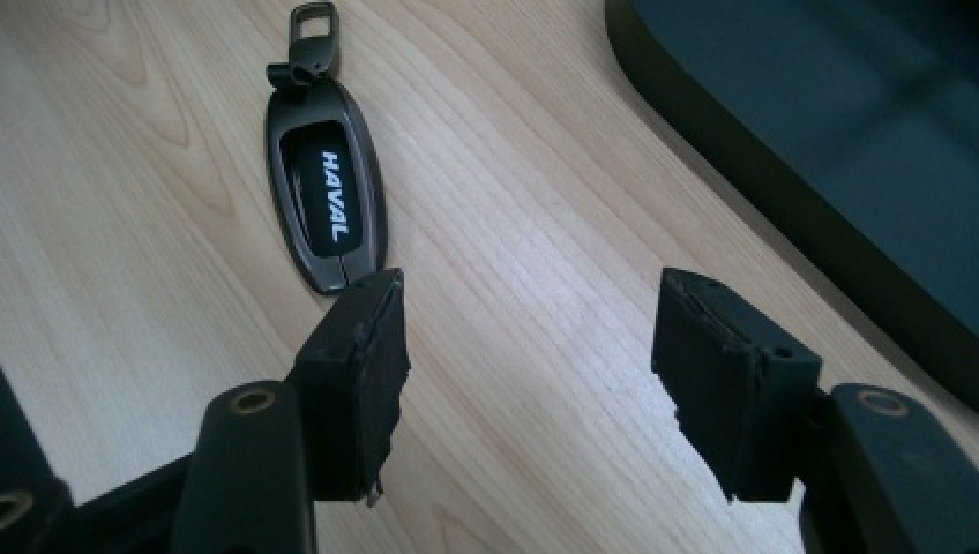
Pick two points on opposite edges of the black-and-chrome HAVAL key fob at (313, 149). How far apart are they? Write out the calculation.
Physical size ≈ 3.9 cm
Opposite edges: (268, 162), (369, 135)
Size in the image = √((369 - 268)² + (162 - 135)²) = 105 px
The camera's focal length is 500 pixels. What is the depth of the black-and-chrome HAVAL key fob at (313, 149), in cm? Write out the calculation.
Depth = focal length · physical size / size in the image = 500 · 3.9 / 105 = 18.6 cm
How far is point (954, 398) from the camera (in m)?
0.178
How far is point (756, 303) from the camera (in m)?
0.188
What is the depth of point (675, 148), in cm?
20.7
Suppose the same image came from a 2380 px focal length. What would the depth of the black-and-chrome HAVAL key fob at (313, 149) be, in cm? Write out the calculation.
Depth = focal length · physical size / size in the image = 2380 · 3.9 / 105 = 88.4 cm
